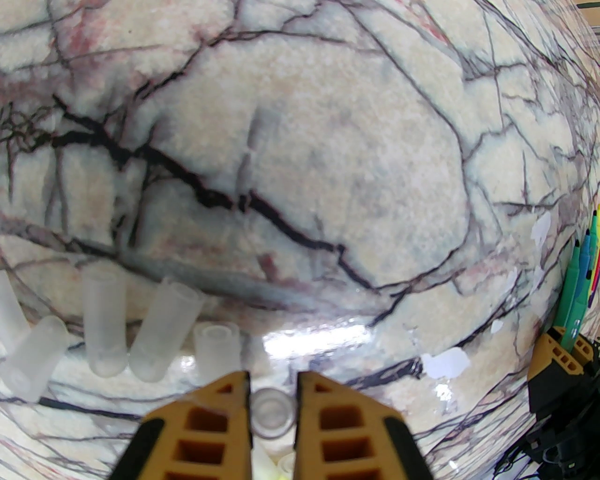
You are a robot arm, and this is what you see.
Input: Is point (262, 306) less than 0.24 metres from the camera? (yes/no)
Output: yes
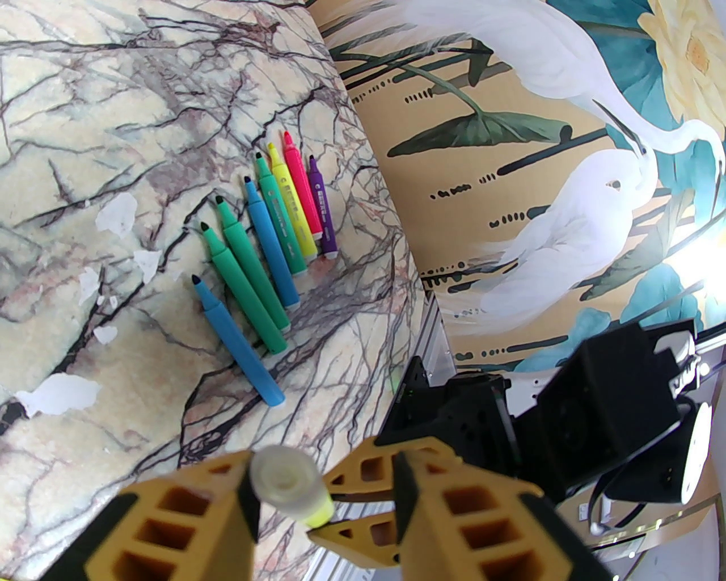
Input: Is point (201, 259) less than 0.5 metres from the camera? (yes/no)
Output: yes
